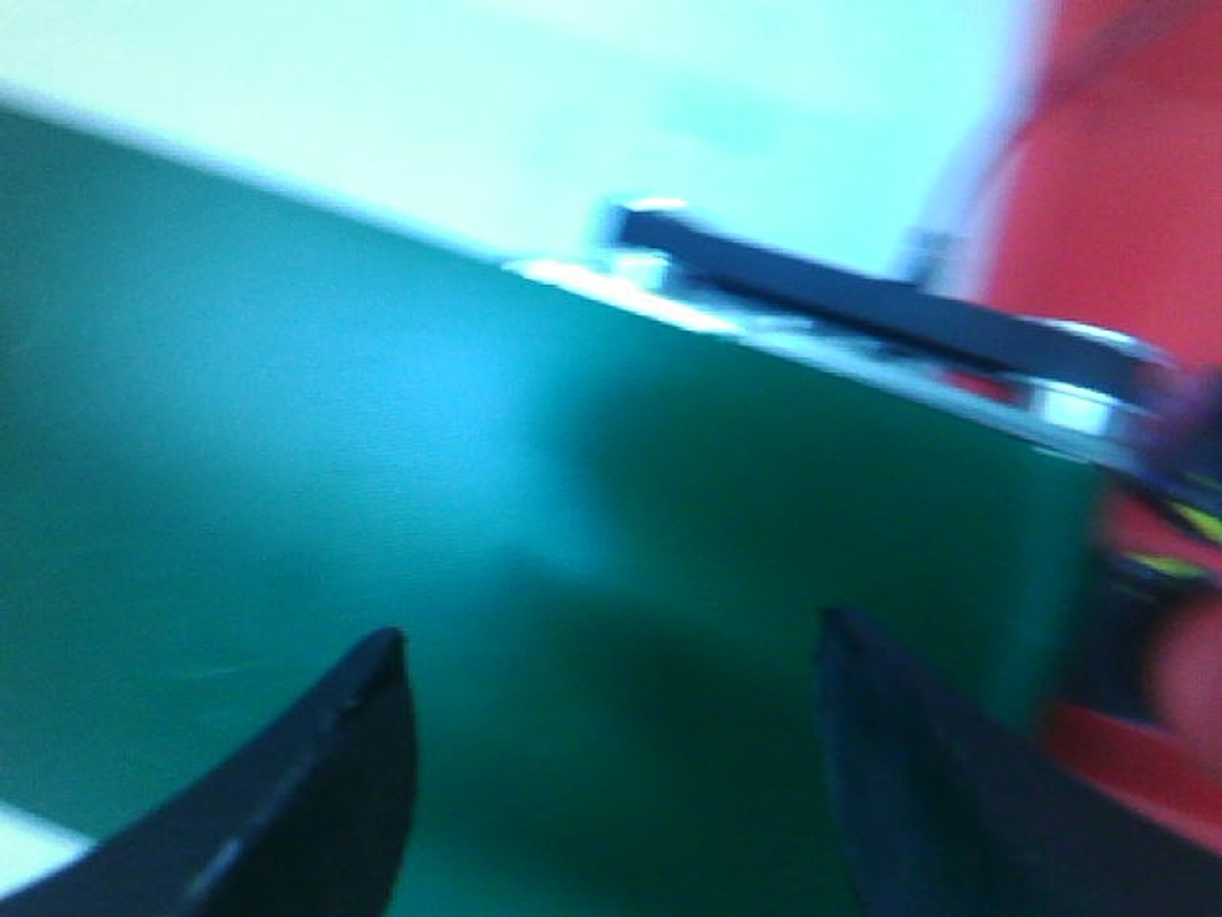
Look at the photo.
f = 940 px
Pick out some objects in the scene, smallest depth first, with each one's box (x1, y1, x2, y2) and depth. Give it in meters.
1. green box: [0, 111, 1102, 917]; 0.191 m
2. black plastic strip: [613, 208, 1142, 403]; 0.196 m
3. red container: [983, 0, 1222, 852]; 0.257 m

